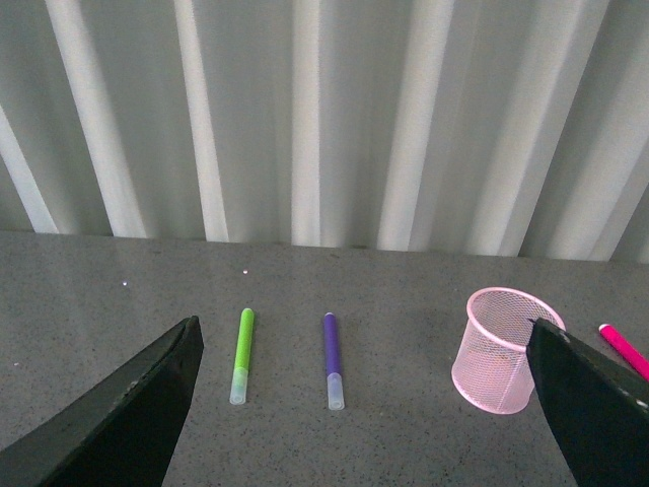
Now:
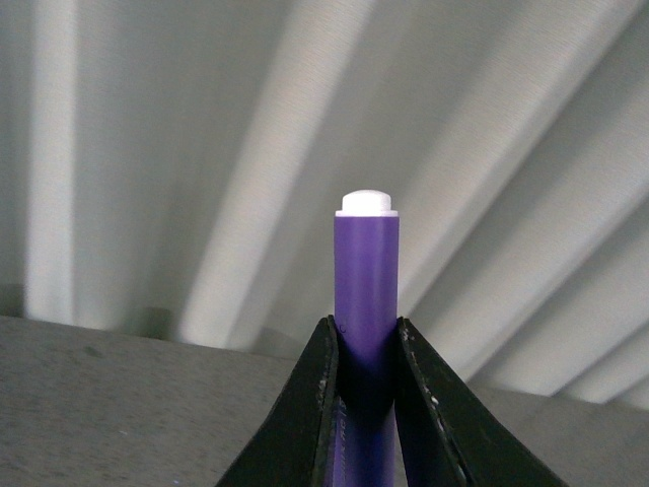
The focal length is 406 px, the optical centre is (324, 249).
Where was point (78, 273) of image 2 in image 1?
[323, 208]
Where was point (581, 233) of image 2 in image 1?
out of view
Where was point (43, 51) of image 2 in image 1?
[302, 92]
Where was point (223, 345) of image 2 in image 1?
[407, 247]
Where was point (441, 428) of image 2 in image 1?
on the gripper
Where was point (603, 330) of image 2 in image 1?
out of view
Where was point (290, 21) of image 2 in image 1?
[410, 36]
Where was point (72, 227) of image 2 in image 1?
[320, 179]
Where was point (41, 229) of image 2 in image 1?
[303, 187]
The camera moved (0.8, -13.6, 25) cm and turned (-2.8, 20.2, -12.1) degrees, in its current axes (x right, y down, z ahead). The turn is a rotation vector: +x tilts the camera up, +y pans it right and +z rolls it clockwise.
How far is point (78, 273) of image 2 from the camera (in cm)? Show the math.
Same point in image 1: (323, 208)
Lens distortion: small
Without the rotation = (323, 208) rotated by (2.8, -20.2, 12.1) degrees = (186, 169)
Disparity in x = 186 − 78 = 108 px
Pixels from centre = 186 − 324 = -138 px
Depth = (focal length × move right − pixels from centre × move ahead) ÷ disparity = (406 × 0.8 − (-138) × 25) ÷ 108 = (324.8 − (-3450)) ÷ 108 = 3774.8 ÷ 108 = 35.0 cm
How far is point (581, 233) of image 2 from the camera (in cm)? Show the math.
Same point in image 1: out of view, so can't triangulate
Depth by eye ≈ 40.3 cm
